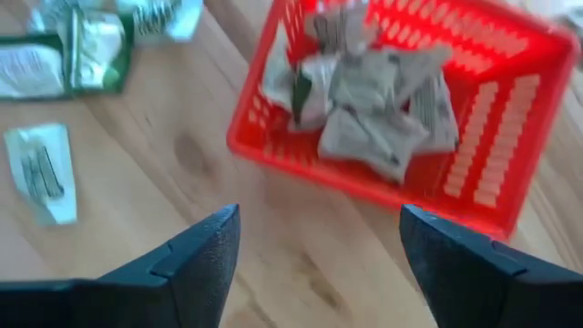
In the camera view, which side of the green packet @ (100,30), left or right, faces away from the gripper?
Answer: Left.
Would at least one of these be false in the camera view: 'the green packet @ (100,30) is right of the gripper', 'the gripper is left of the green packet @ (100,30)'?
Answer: Yes.
